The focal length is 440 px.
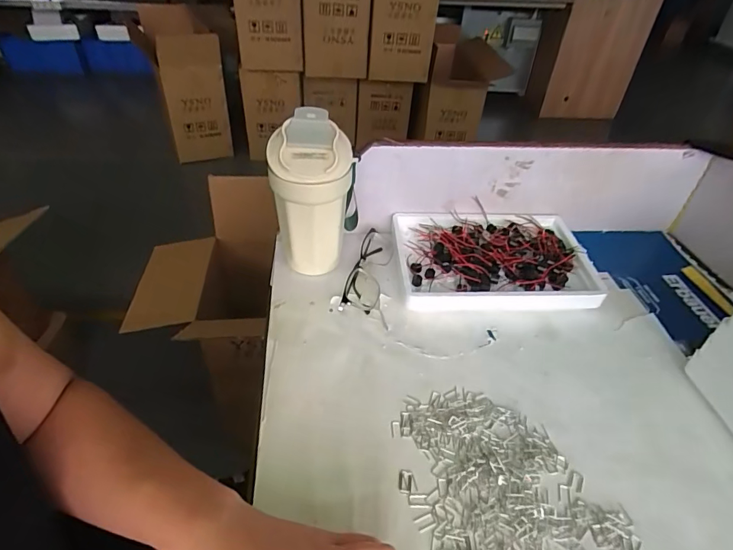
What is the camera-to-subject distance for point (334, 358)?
1.476ft

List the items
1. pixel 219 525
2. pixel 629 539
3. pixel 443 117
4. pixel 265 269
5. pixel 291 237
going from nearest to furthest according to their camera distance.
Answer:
1. pixel 219 525
2. pixel 629 539
3. pixel 291 237
4. pixel 265 269
5. pixel 443 117

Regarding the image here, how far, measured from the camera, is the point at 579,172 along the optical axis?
0.58 metres

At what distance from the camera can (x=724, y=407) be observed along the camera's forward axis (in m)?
0.41

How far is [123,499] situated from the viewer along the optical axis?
307 millimetres

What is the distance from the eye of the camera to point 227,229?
106.7 centimetres

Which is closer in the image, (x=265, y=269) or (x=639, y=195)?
(x=639, y=195)

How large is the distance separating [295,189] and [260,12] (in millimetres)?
1699

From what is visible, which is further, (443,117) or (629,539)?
(443,117)

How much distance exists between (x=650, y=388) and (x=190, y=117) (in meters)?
2.21

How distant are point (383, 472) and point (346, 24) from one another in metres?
2.02

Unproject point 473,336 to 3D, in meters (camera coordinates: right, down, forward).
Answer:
(0.117, 0.067, 0.478)

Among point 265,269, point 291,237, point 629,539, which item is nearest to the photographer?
point 629,539

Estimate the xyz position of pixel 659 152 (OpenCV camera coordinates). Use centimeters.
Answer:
(38.5, -16.1, 57.5)

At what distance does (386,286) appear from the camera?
543mm

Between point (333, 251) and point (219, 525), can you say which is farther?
point (333, 251)

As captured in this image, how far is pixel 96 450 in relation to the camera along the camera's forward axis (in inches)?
12.64

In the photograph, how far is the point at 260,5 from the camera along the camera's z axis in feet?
5.74

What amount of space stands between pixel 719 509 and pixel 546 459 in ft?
0.44

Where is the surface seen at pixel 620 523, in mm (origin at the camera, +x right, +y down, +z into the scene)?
(196, 192, 338)

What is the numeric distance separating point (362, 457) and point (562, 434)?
18.5 centimetres

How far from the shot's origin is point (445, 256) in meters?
0.53

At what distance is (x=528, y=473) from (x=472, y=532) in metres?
0.07
